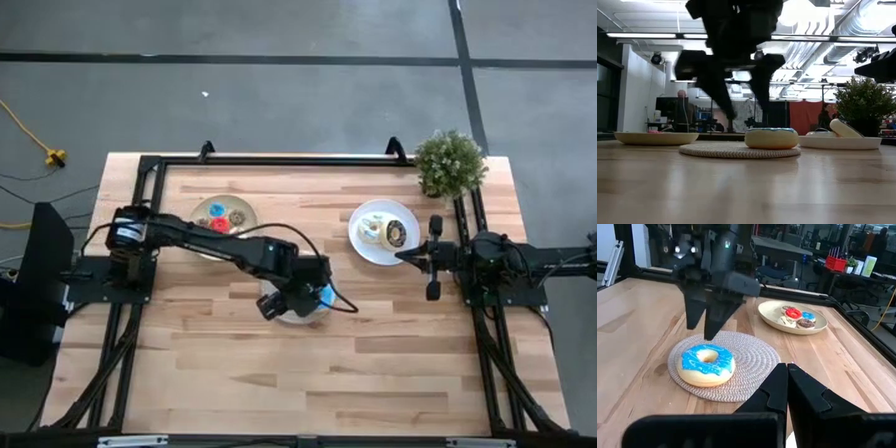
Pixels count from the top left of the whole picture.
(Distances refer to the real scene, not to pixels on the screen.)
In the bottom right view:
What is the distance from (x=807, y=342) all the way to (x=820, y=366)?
9.3 centimetres

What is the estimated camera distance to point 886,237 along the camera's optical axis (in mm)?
3164

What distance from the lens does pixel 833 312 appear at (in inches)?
27.90

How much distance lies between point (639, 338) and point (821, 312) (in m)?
0.558

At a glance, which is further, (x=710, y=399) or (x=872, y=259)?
(x=872, y=259)

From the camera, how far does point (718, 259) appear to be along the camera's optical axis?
28.4 centimetres

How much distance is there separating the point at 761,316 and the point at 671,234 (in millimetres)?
315

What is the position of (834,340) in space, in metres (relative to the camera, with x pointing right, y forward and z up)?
(0.233, 0.512, -0.011)

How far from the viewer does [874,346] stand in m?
0.503

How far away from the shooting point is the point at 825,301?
2.490 ft

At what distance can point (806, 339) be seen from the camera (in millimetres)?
494

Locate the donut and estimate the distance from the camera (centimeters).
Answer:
[706, 364], 30.2 centimeters

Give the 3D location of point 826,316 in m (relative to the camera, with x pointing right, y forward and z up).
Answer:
(0.275, 0.664, 0.067)

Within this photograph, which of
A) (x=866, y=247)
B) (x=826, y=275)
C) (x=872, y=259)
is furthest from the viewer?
(x=866, y=247)

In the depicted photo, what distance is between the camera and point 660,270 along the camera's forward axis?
2.477 feet

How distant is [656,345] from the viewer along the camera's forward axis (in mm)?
391

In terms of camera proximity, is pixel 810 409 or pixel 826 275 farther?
pixel 826 275

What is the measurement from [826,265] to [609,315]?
224.2cm
